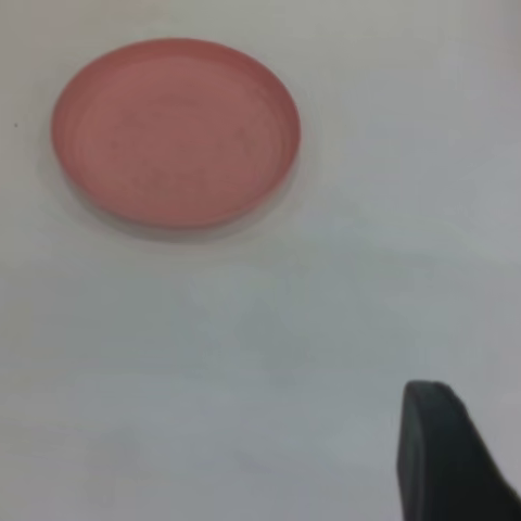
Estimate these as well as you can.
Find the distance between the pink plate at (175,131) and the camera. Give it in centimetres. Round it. about 56 cm
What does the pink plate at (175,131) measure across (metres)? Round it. about 0.21 m
